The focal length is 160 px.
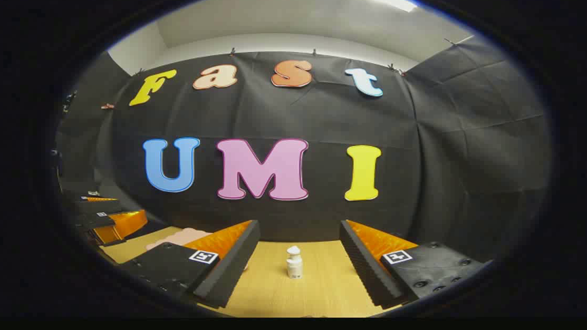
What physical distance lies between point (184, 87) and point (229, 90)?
0.301 m

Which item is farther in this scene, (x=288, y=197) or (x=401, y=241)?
(x=288, y=197)

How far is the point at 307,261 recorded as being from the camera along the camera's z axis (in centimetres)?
53.6

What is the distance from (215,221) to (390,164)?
85.9 centimetres

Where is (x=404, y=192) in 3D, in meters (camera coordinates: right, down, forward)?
(0.558, 0.155, 0.645)

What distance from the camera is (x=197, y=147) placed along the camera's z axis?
61.0 cm

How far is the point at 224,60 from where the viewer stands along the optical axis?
2.031 ft

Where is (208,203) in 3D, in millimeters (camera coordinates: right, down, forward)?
(-381, 191, 611)

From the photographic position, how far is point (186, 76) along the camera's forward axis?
0.565 meters

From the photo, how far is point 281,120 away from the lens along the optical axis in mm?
627

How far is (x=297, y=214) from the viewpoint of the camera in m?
0.627

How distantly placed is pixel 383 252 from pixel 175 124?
88.1 cm

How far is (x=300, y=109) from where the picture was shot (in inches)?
24.98

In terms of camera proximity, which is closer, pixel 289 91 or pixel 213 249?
pixel 213 249

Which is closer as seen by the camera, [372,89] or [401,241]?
[401,241]

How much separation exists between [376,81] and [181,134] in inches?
41.42

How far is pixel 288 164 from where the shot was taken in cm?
61.5
